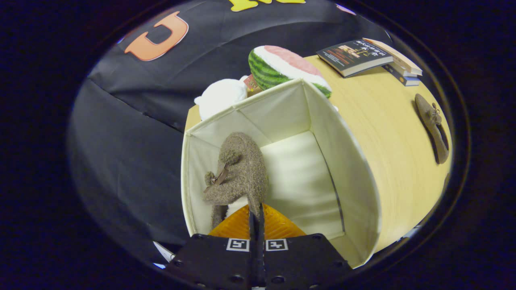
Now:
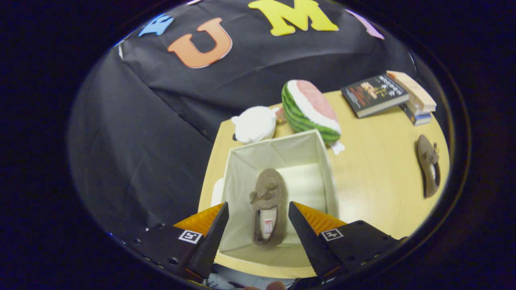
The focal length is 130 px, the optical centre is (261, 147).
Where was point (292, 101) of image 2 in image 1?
[261, 63]
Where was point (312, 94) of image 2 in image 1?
[285, 53]
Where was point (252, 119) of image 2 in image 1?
[216, 92]
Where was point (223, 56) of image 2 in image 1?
[180, 40]
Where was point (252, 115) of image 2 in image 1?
[216, 89]
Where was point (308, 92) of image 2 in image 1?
[280, 52]
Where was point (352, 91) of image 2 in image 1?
[330, 52]
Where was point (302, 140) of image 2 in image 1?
[283, 96]
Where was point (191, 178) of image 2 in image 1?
[174, 178]
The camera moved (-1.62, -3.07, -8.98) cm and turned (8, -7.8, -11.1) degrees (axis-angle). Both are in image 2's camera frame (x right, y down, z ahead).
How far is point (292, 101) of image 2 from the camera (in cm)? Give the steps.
In image 1: (261, 63)
Lens distortion: too large to triangulate
Depth: about 36.4 cm
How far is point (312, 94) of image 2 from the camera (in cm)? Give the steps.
In image 1: (285, 53)
Lens distortion: too large to triangulate
Depth: about 34.6 cm
